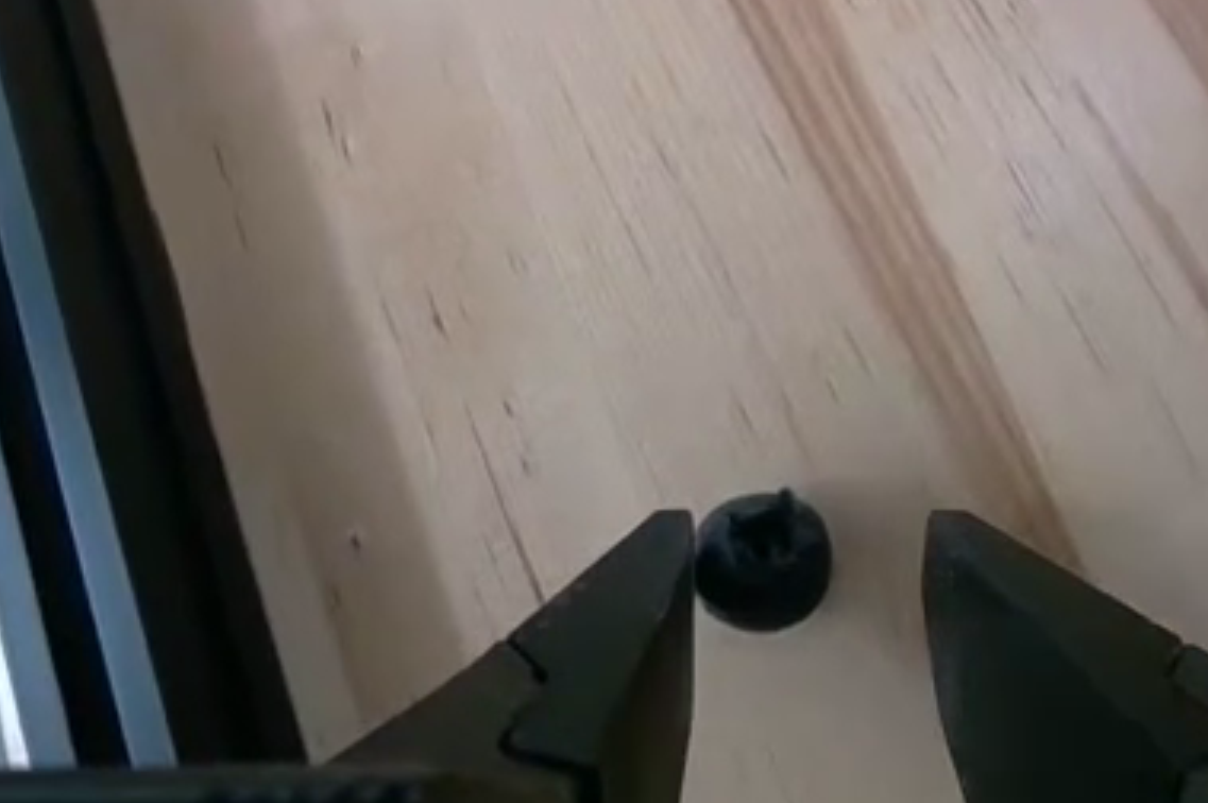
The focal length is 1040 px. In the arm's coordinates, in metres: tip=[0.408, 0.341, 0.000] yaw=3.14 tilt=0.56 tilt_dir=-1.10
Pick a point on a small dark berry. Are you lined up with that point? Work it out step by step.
Small dark berry: at (760, 562)
Spot straight below the gripper: (830, 564)
Error right in the picture ≈ -0.007 m
Error up in the picture ≈ 0.001 m
Picture right, in the arm's axes = (cos(yaw), sin(yaw)) = (cos(3.14), sin(3.14)) = (-1.000, 0.002)
Picture up, in the arm's axes = (-sin(yaw), cos(yaw)) = (-0.002, -1.000)
Move = error right · picture right + error up · picture up = -0.007 · (-1.000, 0.002) + 0.001 · (-0.002, -1.000) = (0.007, -0.001) m
Goal = tip + move = (0.408, 0.341) + (0.007, -0.001) = (0.415, 0.340) m
Distance to move = √(0.007² + (-0.001)²) = 0.007 m
Lined up (within 0.02 m)? 0.007 < 0.02, so yes
